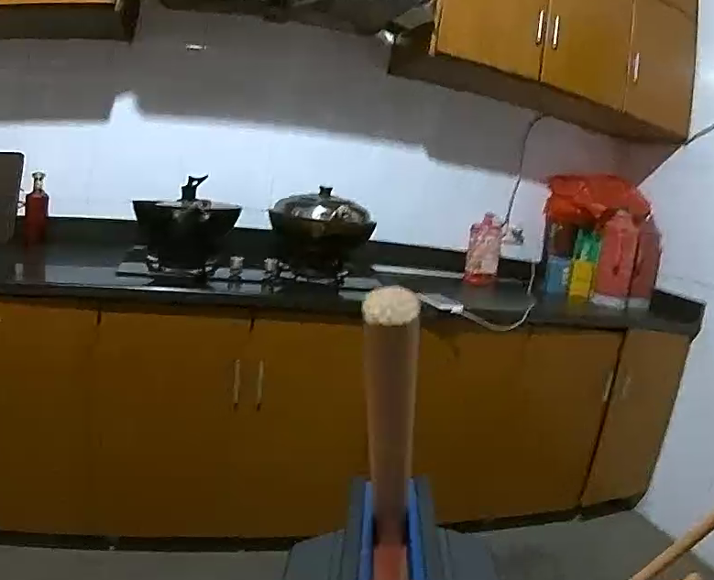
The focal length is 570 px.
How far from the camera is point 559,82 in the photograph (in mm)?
1681

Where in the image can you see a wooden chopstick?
[389, 419]

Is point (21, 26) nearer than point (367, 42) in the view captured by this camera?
Yes

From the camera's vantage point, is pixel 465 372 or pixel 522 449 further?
pixel 522 449

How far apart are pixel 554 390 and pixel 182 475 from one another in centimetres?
112.1

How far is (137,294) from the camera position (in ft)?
4.11

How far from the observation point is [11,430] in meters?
1.21

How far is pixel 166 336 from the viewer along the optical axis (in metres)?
1.29

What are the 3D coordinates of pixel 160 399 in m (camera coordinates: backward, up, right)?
(-1.314, -0.261, -0.487)

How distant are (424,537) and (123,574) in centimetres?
152.3

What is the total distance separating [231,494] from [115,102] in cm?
127.5

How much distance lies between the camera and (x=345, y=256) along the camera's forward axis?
5.436 feet

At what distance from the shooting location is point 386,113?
192.1 centimetres

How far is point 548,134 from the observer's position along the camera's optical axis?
83.30 inches

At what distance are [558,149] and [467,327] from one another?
1054mm

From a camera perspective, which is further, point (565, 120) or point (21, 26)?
point (565, 120)

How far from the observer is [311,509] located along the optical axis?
1.50 meters

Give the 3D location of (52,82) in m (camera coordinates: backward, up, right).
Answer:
(-1.581, 0.711, -1.004)
